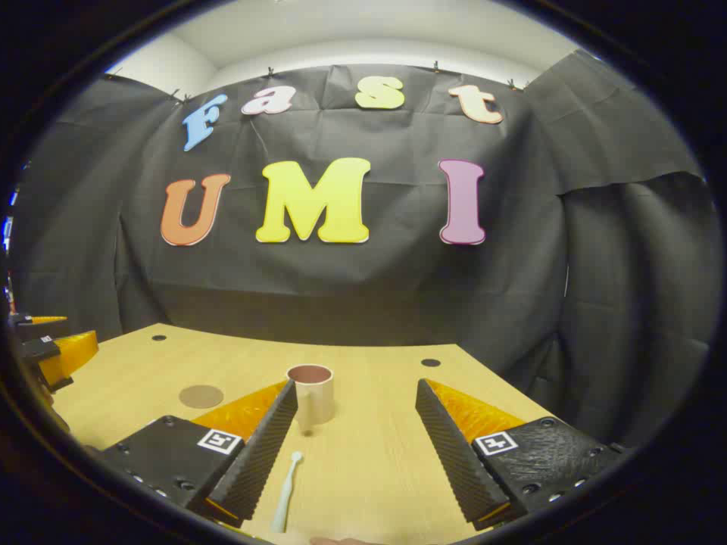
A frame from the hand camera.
Could you estimate how far the spot at (432, 398) is from the camera? Roughly is fine.
=> 0.11 m
Between the cup @ (311, 394) and the spot at (474, 393), what's the distance? Roughly is fine.
=> 0.33 m
So how far is the spot at (413, 260) from the spot at (353, 328)? Roughly is fine.
=> 0.28 m
